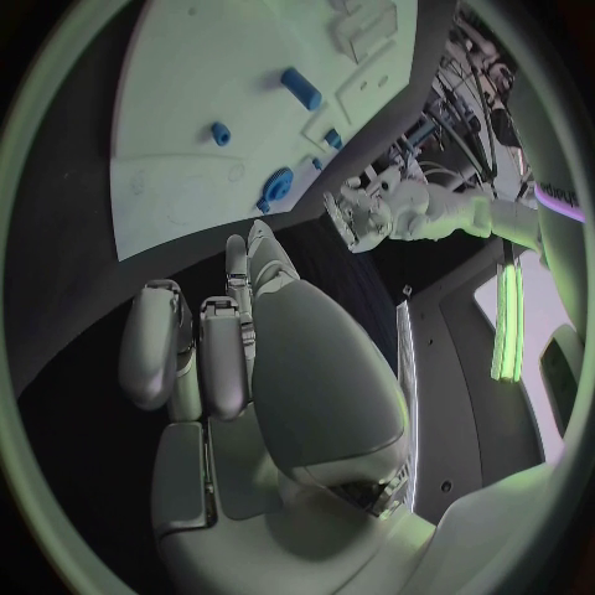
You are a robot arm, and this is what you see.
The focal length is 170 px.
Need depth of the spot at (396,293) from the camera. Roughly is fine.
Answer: around 287 cm
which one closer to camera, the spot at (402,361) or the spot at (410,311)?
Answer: the spot at (402,361)
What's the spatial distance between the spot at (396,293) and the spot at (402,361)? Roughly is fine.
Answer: around 118 cm
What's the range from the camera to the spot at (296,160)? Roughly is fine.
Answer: around 25 cm
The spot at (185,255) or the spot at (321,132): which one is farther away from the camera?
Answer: the spot at (185,255)
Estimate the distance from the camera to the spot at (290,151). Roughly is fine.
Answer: around 22 cm
